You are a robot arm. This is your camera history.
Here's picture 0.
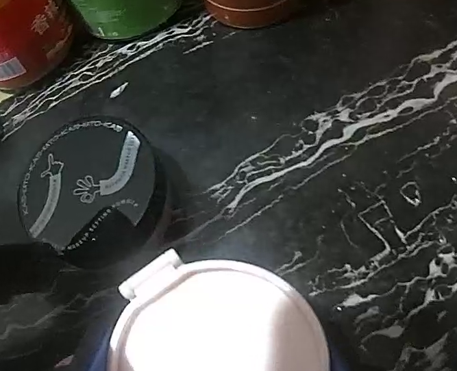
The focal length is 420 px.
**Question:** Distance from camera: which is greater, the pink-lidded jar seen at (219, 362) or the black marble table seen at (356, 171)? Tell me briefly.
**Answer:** That would be the black marble table.

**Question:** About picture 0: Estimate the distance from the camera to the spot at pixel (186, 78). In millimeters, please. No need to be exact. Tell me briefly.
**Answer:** The depth is 226 mm.

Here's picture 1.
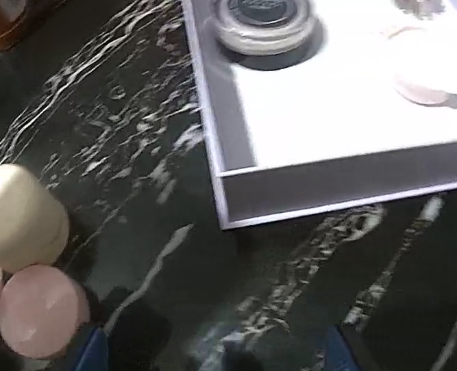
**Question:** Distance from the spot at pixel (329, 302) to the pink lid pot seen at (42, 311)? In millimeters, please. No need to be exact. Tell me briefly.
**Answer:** Just about 151 mm.

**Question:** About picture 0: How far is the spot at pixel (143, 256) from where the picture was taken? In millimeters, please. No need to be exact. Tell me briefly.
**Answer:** The depth is 186 mm.

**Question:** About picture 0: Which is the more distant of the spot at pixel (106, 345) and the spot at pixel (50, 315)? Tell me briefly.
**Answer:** The spot at pixel (50, 315) is further.

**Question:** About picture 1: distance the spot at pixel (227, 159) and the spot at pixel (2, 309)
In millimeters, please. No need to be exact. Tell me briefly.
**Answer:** Close to 154 mm.

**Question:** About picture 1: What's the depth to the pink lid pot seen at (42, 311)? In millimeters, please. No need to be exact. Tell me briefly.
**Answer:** 195 mm or so.

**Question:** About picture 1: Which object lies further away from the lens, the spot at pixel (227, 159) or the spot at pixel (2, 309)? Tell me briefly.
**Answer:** Farther: the spot at pixel (227, 159)

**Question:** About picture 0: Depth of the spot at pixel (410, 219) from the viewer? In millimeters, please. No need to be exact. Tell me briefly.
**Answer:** The camera is 179 mm from the spot at pixel (410, 219).

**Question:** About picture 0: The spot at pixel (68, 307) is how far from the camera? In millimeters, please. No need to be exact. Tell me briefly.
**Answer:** Its depth is about 185 mm.

